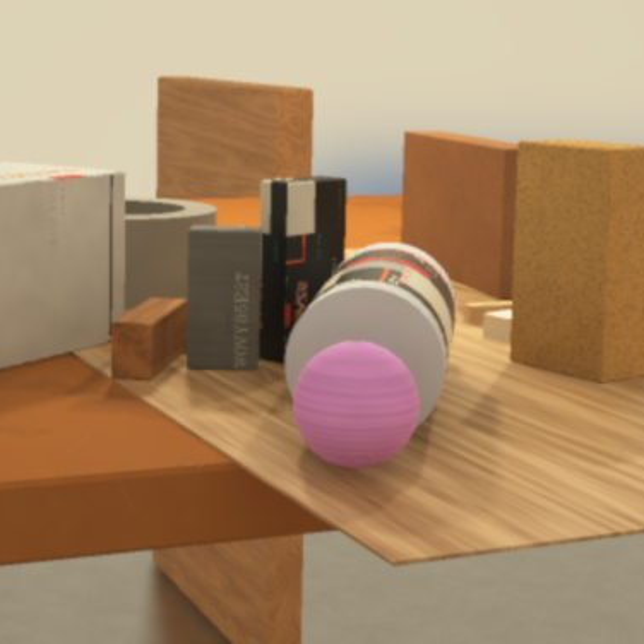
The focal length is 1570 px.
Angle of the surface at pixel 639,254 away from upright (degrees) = 0
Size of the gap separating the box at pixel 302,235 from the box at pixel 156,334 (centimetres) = 3.5
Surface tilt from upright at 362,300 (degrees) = 0
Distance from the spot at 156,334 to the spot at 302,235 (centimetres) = 8.2
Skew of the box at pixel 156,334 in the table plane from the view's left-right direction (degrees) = 82
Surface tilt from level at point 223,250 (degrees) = 90
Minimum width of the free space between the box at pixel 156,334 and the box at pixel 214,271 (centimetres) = 0.6
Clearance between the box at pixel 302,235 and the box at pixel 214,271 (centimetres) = 0.7
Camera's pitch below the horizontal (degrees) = 10
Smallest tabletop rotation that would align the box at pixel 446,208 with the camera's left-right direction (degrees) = 72
